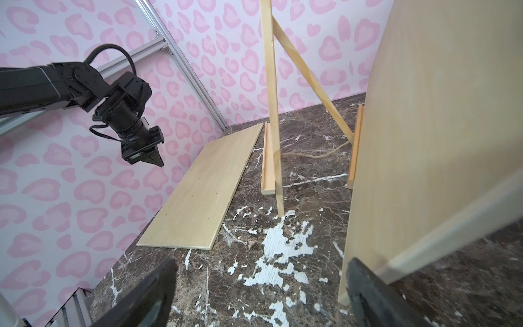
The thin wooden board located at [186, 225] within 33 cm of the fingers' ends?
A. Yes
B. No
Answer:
B
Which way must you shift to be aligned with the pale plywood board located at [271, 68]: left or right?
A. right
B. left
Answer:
A
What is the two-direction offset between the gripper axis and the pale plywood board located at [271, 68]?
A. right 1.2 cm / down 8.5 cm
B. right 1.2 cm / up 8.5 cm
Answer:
B
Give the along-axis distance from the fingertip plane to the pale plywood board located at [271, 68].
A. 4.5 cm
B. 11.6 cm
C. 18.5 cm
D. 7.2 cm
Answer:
C
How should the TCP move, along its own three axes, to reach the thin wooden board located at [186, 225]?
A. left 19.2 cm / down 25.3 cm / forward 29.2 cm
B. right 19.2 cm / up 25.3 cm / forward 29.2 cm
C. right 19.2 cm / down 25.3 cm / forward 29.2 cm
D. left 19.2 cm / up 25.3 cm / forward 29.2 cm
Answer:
A
